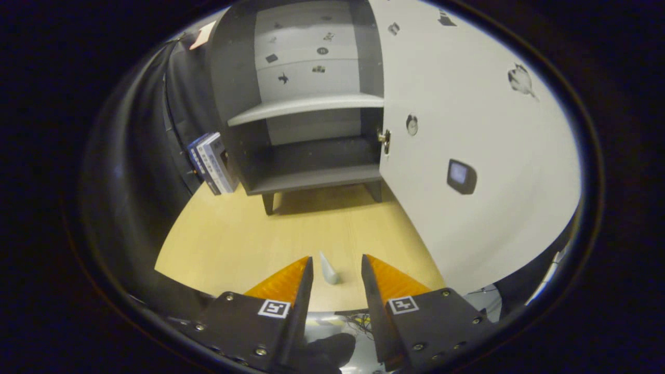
<question>From where this photo was taken, how far away is the wooden table at (234,234), in cm? Number only.</question>
<answer>42.7</answer>
<question>In three-dimensional space, how far apart are the grey cabinet at (311,176) and the surface at (275,182), in cm? Number only.</question>
<answer>9.2</answer>
<question>Find the distance between the grey cabinet at (311,176) and the camera. Answer in cm. Number only.</question>
<answer>41.4</answer>
<question>Is the cabinet hinge at (385,139) less than 20cm away from where the picture was taken?</question>
<answer>no</answer>
<question>Camera distance of the surface at (466,186), in cm? Number only.</question>
<answer>14.3</answer>
